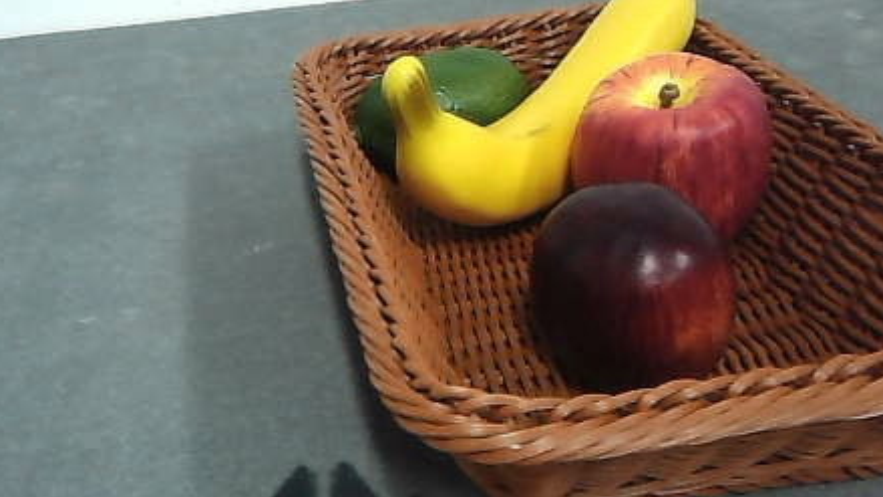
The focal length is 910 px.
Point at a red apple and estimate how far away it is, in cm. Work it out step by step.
Position in the image: (672, 141)
Endpoints: (588, 103), (770, 168)
Apparent size = √((770 − 588)² + (168 − 103)²) = 193 px
Actual size ≈ 6.7 cm
Depth = focal length × actual size / apparent size = 910 × 6.7 / 193 = 31.6 cm
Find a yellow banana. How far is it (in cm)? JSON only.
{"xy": [532, 113], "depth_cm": 37.8}
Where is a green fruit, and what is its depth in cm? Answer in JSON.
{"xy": [455, 89], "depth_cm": 40.2}
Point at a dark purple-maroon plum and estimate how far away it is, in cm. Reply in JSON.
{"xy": [632, 286], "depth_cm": 26.2}
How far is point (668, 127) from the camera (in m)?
0.32
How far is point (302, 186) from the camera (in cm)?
45.2
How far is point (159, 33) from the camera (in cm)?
67.3
